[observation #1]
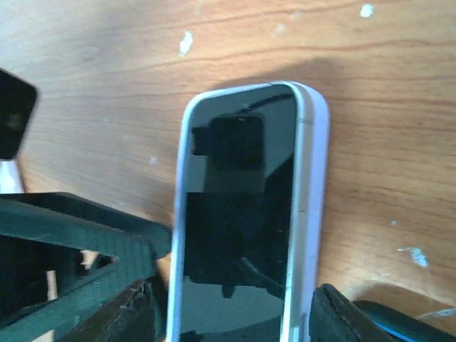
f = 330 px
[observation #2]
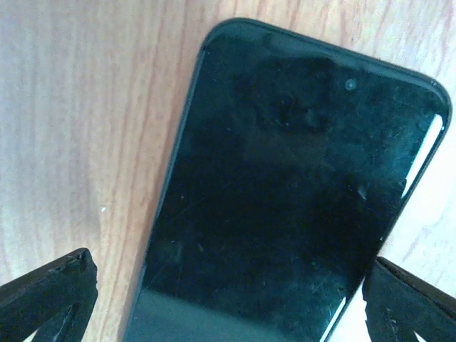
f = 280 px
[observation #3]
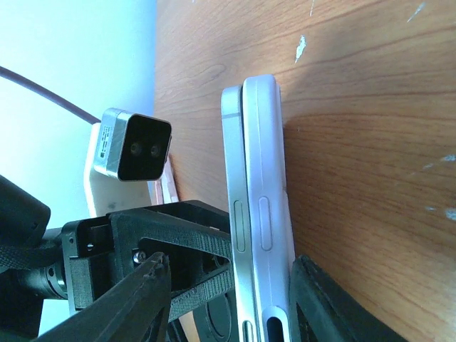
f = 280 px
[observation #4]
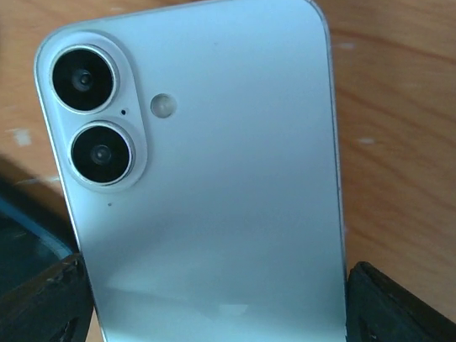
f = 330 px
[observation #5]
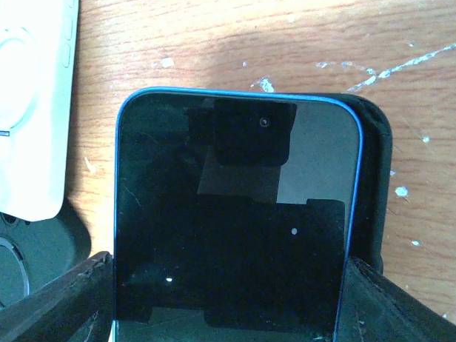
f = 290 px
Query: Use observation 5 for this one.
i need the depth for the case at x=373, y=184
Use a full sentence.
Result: Seen from the camera, the case at x=373, y=184 lies at a depth of 8.5 centimetres.
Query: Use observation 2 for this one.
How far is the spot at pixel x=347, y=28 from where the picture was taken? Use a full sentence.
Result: The camera is separated from the spot at pixel x=347, y=28 by 8.1 centimetres.
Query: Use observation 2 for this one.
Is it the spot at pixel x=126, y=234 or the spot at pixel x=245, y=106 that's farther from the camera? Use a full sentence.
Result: Seen from the camera, of the spot at pixel x=126, y=234 and the spot at pixel x=245, y=106 the further one is the spot at pixel x=126, y=234.
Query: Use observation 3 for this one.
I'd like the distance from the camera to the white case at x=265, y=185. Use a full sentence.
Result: The white case at x=265, y=185 appears at a camera distance of 9.8 centimetres.
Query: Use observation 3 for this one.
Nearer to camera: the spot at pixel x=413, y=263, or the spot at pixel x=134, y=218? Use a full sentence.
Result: Between the spot at pixel x=413, y=263 and the spot at pixel x=134, y=218, the one closer to the camera is the spot at pixel x=413, y=263.
